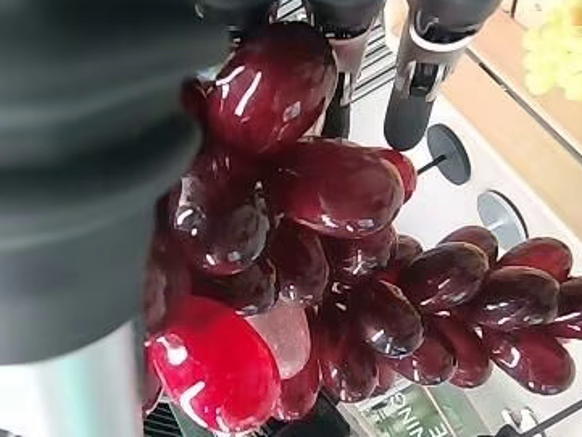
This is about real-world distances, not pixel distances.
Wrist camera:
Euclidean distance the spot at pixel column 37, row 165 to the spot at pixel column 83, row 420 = 4.6 centimeters
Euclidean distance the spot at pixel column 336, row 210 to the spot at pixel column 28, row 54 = 7.2 centimeters
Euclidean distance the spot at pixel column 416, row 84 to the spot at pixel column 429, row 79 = 0.4 centimeters
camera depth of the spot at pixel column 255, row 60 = 10.8 centimeters
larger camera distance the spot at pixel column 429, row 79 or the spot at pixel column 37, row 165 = the spot at pixel column 429, row 79
